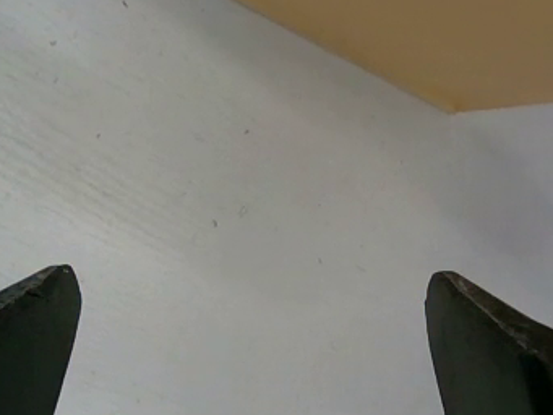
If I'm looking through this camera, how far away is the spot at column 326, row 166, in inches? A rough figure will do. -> 16 in.
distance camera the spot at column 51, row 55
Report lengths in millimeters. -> 291 mm.
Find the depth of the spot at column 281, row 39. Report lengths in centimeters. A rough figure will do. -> 37 cm.
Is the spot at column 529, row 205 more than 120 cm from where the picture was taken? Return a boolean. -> False
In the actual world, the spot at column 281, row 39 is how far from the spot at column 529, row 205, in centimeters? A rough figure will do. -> 29 cm.
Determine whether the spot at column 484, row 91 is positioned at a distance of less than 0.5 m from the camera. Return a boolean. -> True
